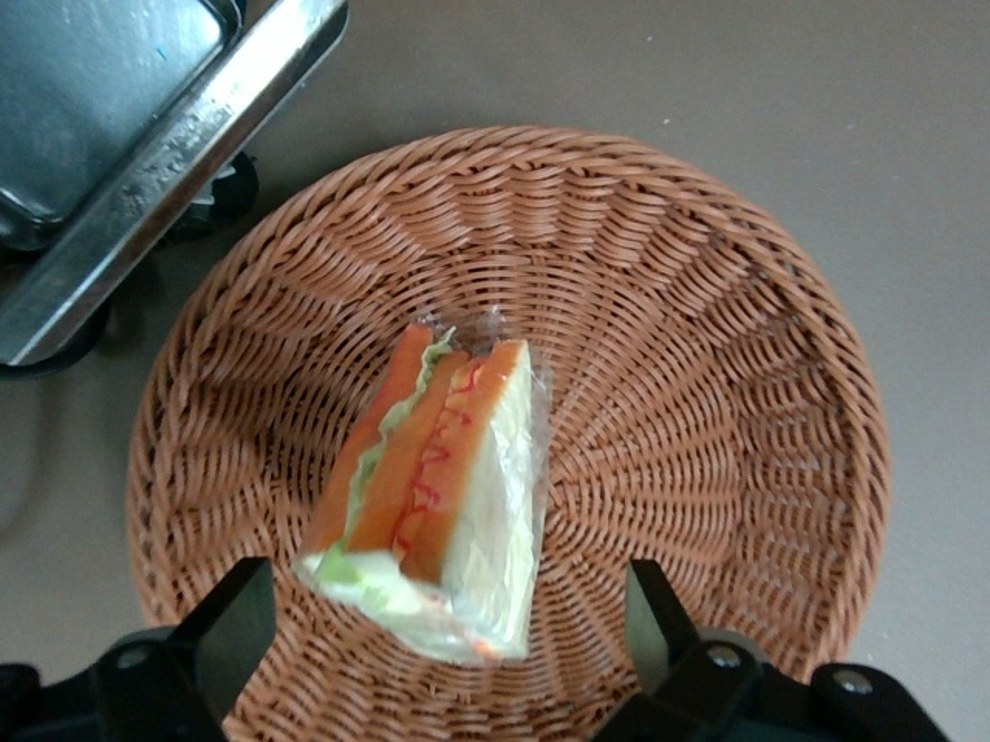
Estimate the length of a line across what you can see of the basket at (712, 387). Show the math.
Actual size ≈ 28.4 cm
Edge pixels: (133, 433), (885, 433)
Apparent size = 885 − 133 = 752 px
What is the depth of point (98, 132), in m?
0.211
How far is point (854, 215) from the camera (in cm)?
28.3
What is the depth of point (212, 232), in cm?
25.2
